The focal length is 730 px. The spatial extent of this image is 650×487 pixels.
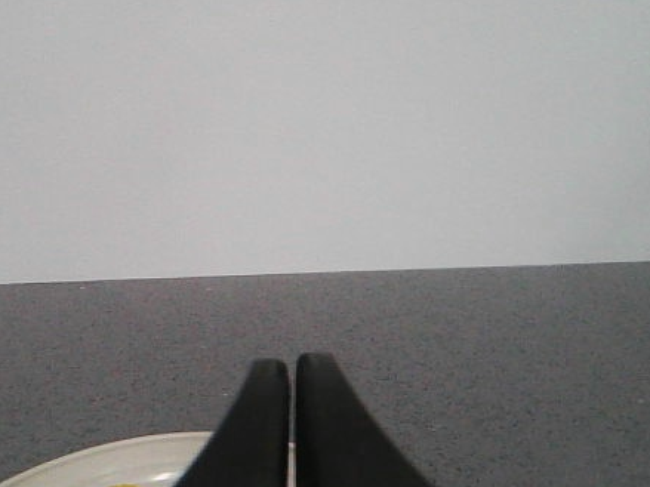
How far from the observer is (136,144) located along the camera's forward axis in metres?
0.62

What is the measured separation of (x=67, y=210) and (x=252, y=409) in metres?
0.58

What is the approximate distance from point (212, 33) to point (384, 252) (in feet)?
0.80

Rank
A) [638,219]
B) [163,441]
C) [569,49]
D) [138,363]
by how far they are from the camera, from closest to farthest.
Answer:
1. [163,441]
2. [138,363]
3. [569,49]
4. [638,219]

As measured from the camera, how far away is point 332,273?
0.66m

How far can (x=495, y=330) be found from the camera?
535mm

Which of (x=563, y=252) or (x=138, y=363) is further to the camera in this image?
(x=563, y=252)

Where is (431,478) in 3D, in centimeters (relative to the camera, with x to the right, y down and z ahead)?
(5.1, 11.4, 36.0)

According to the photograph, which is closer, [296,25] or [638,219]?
[296,25]

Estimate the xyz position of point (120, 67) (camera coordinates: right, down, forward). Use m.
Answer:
(-0.170, -0.147, 0.598)

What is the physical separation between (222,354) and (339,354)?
0.08 metres

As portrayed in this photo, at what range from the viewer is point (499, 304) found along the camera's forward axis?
0.58m

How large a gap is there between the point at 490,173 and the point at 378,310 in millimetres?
175

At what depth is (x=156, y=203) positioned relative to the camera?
0.63 m

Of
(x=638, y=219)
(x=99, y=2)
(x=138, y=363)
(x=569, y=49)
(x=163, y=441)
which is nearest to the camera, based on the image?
(x=163, y=441)

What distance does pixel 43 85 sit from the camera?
23.48 inches

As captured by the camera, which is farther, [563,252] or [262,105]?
[563,252]

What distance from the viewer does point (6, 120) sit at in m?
0.60

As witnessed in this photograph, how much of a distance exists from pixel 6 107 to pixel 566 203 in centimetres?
49.2

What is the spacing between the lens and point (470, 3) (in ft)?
2.00

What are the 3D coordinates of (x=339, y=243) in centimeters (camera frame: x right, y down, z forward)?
(1.3, 0.0, 65.8)

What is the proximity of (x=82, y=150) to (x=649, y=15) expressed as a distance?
0.49 m

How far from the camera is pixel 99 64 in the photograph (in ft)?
1.95
